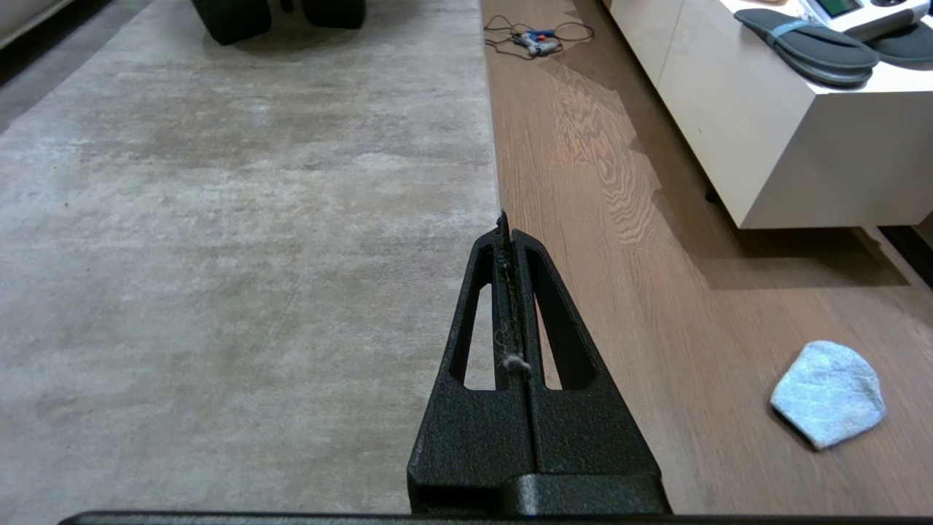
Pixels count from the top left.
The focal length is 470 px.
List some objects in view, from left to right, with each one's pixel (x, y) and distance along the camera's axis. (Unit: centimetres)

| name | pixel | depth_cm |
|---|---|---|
| white cabinet | [778, 148] | 81.6 |
| black plastic object | [821, 54] | 74.5 |
| light blue cloth | [830, 393] | 77.4 |
| black plastic object | [911, 47] | 78.0 |

